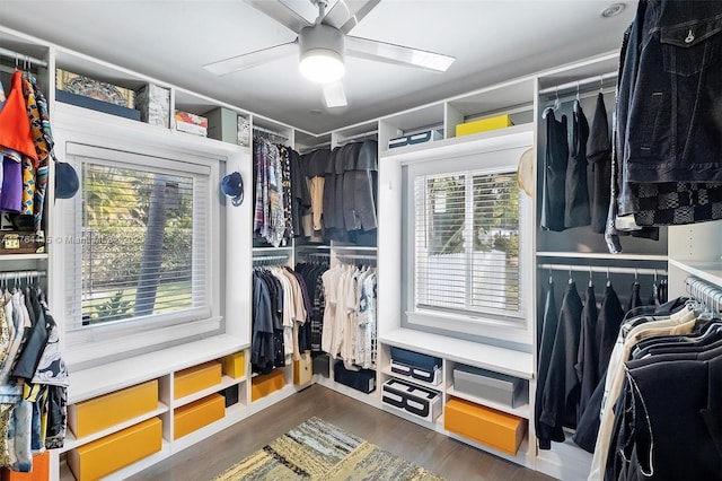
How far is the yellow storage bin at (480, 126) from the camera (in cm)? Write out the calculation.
Edges: (454, 131), (511, 121)
Physical size ≈ 39.0 cm
Apparent size = √((511 - 454)² + (131 - 121)²) = 58 px
Focal length ≈ 340 px
Depth = focal length · physical size / apparent size = 340 · 39.0 / 58 = 228.6 cm
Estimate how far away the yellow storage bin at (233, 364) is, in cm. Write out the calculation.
Edges: (236, 352), (236, 378)
Physical size ≈ 20.9 cm
Apparent size = 378 - 352 = 26 px
Depth = focal length · physical size / apparent size = 340 · 20.9 / 26 = 273.3 cm
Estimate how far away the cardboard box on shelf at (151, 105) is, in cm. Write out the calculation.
Edges: (153, 84), (153, 124)
Physical size ≈ 26.3 cm
Apparent size = 124 - 84 = 40 px
Depth = focal length · physical size / apparent size = 340 · 26.3 / 40 = 223.6 cm
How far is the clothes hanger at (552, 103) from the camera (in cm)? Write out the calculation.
Edges: (556, 89), (544, 118)
Physical size ≈ 19.1 cm
Apparent size = √((556 - 544)² + (118 - 89)²) = 31 px
Depth = focal length · physical size / apparent size = 340 · 19.1 / 31 = 209.5 cm
